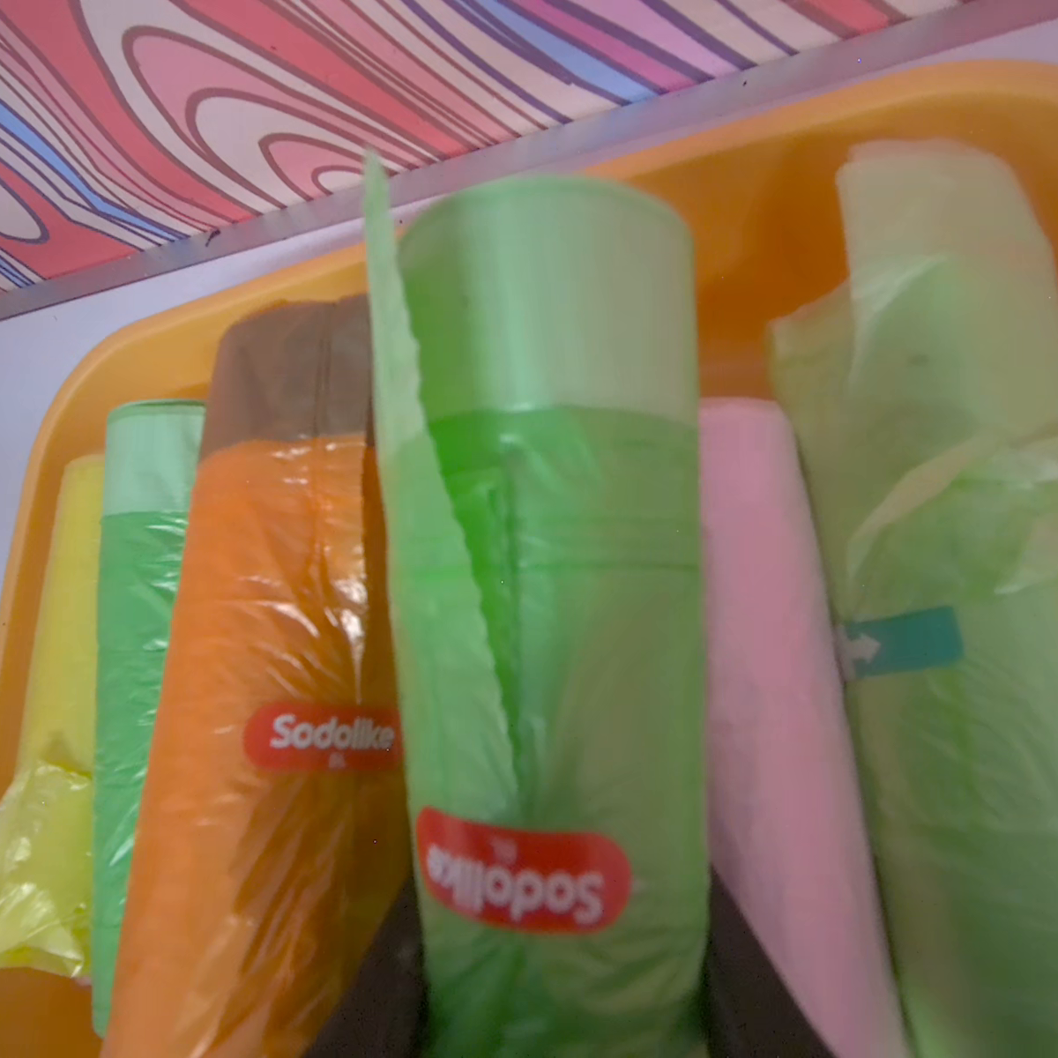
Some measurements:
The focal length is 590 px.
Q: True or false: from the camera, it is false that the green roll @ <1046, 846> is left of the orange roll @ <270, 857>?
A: true
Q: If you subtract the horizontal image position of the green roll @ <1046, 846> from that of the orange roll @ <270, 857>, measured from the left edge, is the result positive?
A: no
